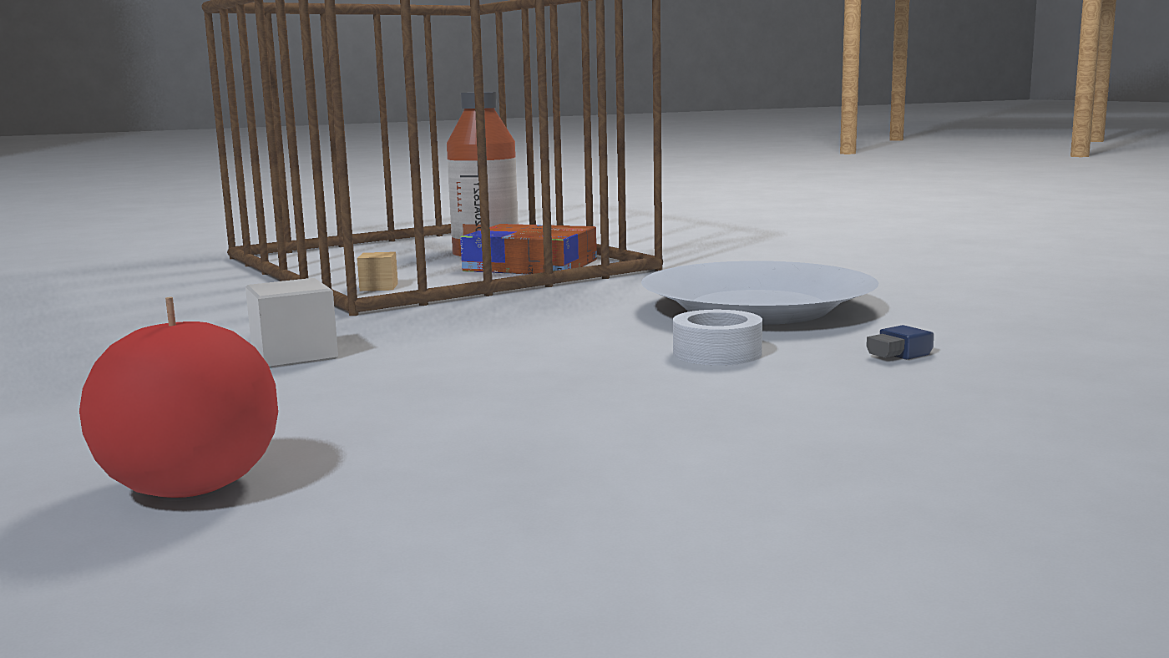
camera-nearest of the plug at pixel [901, 342] and the bottle at pixel [468, 170]:
The plug.
camera-nearest of the point at [880, 10] and the point at [519, 284]:
The point at [519, 284].
camera-nearest of the point at [575, 270] and the point at [736, 322]:
The point at [736, 322].
